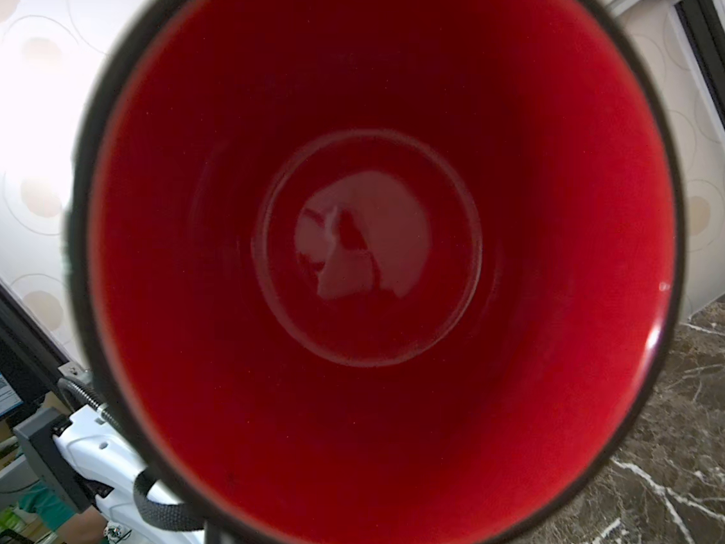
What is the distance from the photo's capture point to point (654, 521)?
1.212 feet

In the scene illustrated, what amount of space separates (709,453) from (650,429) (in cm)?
7.6

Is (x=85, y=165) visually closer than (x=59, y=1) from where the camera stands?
Yes

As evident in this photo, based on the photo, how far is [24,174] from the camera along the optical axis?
664 mm

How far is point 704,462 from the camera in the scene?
0.384 metres

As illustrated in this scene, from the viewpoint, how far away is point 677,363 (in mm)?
523

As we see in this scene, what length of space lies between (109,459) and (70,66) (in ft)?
1.695

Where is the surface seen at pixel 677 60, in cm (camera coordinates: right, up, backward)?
(46.1, 28.8, -59.8)

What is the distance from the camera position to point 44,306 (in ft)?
2.264

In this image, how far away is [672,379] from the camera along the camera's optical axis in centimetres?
50.7

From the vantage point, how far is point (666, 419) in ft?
1.507

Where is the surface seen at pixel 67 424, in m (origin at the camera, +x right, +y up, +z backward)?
(-0.235, -0.118, -0.376)

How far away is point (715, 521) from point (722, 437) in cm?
9.8

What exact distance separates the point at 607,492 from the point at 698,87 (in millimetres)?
562

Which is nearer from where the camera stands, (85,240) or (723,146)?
(85,240)

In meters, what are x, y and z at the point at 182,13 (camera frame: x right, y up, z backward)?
(-0.025, 0.034, -0.069)

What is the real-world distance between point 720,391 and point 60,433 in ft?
2.155

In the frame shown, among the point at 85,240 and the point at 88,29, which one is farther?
the point at 88,29

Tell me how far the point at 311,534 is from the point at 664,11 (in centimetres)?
78.2

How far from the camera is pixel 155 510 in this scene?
31.5 cm

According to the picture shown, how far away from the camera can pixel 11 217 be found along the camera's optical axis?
673 mm
